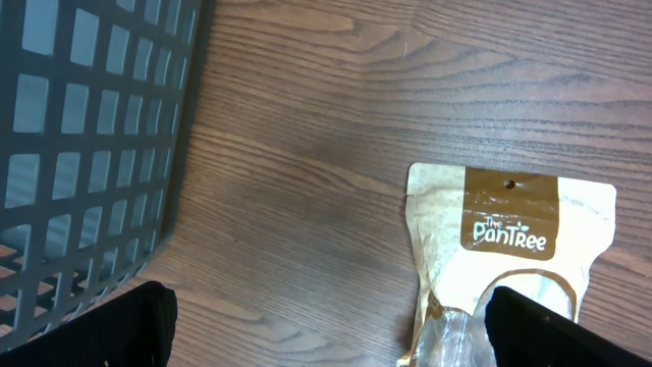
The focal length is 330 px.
How far apart sideways are the gripper tips and the brown PanTree pouch at pixel (512, 229), and in what direction? A rough figure will do.
14 centimetres to the right.
how much further forward from fingertips to the brown PanTree pouch at pixel (512, 229)
A rough figure will do.
14 centimetres.
